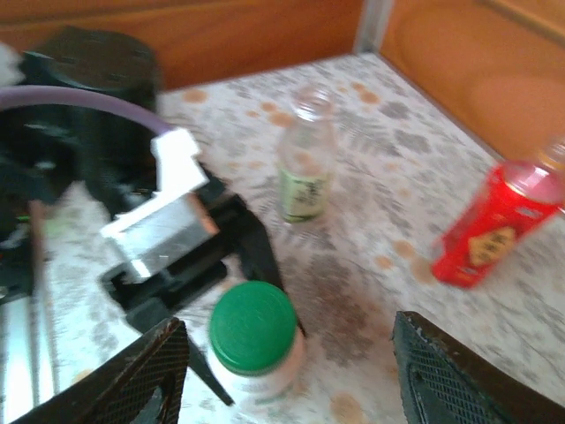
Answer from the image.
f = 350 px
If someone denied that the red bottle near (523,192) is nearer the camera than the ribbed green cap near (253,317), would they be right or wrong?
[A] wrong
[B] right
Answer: [B]
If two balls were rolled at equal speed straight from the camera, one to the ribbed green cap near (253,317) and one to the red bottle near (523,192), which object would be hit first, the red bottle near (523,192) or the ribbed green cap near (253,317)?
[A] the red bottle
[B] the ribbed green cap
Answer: [B]
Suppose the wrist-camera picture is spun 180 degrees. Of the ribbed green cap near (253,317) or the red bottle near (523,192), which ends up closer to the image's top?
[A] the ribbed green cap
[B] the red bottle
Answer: [A]
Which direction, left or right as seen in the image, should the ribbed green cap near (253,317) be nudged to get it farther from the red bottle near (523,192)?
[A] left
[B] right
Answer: [A]
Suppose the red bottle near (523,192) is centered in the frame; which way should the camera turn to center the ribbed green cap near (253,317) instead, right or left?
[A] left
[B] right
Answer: [A]
